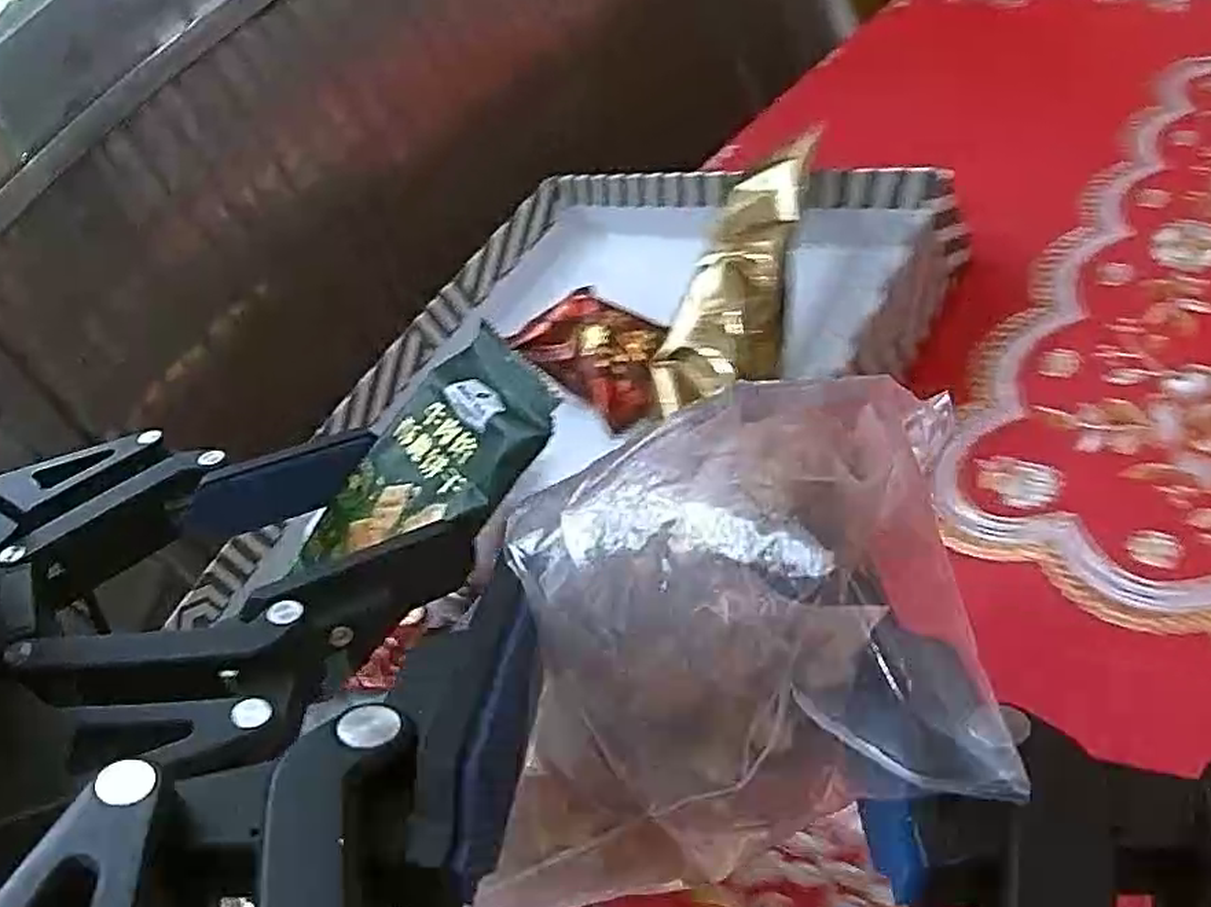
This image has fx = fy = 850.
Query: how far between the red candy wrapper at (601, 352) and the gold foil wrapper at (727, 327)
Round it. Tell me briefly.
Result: Close to 6cm.
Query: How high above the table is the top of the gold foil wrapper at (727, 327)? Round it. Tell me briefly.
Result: Its top is 5cm up.
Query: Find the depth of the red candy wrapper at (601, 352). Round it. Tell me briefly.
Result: Its depth is about 32cm.
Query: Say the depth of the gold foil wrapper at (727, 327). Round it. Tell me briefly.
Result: The gold foil wrapper at (727, 327) sits about 28cm away.
